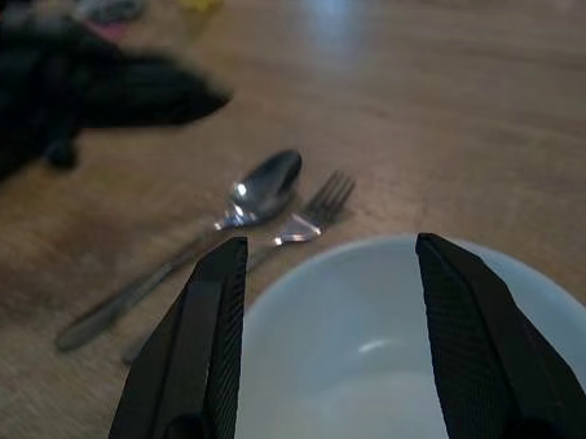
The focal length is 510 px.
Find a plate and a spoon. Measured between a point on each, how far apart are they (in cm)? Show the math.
Plate: at (340, 416), depth: about 20.8 cm
Spoon: at (259, 197), depth: about 31.6 cm
Difference in the image plane: about 9.4 cm
Depth difference = 31.6 - 20.8 = 10.8 cm
Distance = sqrt(difference in the image plane^2 + depth difference^2) = sqrt(9.4^2 + 10.8^2) = 14.3 cm
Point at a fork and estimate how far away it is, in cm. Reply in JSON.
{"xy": [320, 213], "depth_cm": 30.9}
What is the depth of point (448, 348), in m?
0.089
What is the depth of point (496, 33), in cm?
44.1
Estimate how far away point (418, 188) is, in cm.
31.2
